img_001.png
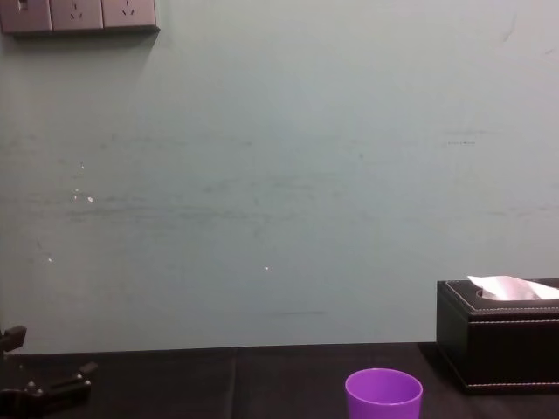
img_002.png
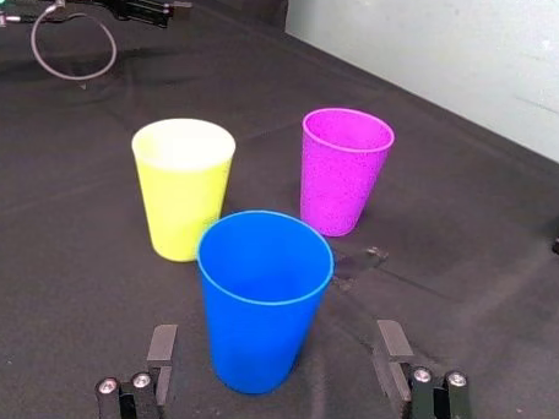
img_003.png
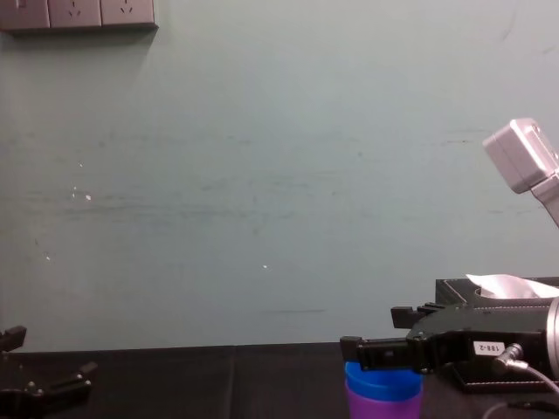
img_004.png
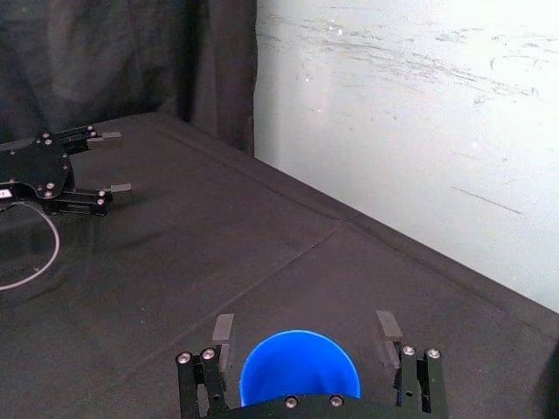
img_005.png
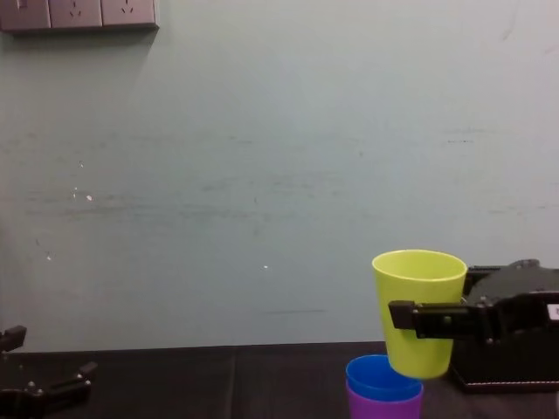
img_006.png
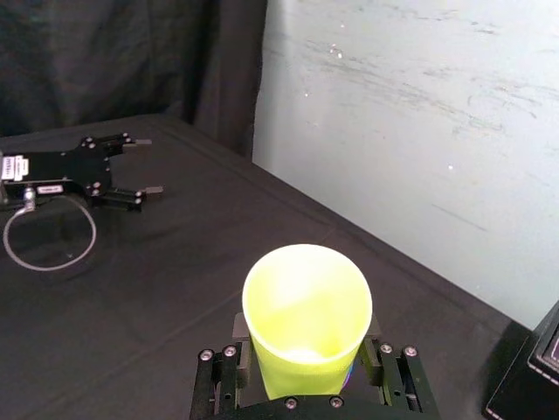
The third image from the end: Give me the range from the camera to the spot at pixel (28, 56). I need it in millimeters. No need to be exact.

The camera's distance to the spot at pixel (28, 56) comes out to 610 mm.

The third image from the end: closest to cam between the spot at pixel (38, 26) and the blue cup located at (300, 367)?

Between the spot at pixel (38, 26) and the blue cup located at (300, 367), the lens is nearest to the blue cup located at (300, 367).

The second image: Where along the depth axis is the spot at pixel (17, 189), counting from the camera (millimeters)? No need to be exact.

In camera coordinates, the spot at pixel (17, 189) has a depth of 368 mm.

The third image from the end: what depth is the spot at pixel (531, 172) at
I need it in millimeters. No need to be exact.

In camera coordinates, the spot at pixel (531, 172) has a depth of 527 mm.

